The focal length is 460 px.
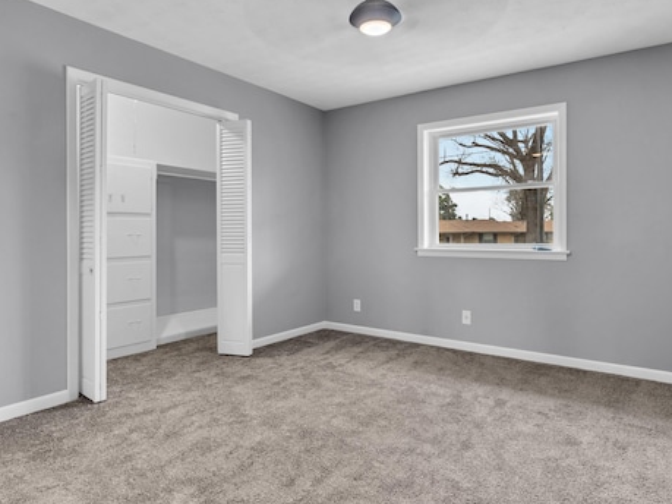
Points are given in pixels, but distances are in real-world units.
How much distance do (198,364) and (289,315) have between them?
110 cm

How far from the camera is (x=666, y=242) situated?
320cm

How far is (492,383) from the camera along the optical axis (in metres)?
3.33

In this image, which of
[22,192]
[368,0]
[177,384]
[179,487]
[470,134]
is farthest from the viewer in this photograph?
[470,134]

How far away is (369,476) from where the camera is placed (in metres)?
2.11

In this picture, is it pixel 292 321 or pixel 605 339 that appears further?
pixel 292 321

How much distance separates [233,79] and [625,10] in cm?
312

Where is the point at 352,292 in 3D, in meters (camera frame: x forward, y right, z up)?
(5.04, 0.19, -0.43)

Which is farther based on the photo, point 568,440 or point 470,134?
point 470,134

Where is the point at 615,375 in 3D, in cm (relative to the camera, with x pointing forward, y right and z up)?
(341, 214, -95)

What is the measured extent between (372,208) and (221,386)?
2.34 metres

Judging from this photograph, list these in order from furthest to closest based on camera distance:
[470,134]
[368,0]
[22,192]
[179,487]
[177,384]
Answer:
[470,134] > [177,384] > [22,192] > [368,0] > [179,487]

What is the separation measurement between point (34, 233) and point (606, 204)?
13.2ft

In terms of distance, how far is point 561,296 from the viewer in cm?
368

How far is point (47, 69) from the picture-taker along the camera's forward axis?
3.01 metres

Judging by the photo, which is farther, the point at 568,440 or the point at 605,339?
the point at 605,339

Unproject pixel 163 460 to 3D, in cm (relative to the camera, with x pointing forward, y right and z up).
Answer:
(233, -83, -101)

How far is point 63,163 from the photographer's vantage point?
3099 mm

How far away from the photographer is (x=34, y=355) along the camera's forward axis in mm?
3010

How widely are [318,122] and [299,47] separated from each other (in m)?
1.67

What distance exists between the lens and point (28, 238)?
296 centimetres

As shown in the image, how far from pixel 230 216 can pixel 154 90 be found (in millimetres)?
1179

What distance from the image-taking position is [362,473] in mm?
2139
